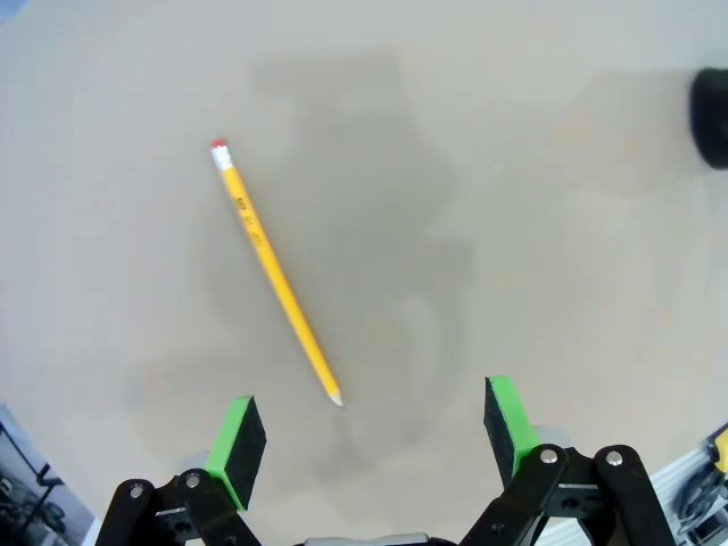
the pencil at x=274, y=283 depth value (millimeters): 236
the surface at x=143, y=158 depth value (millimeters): 212
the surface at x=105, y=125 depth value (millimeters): 203
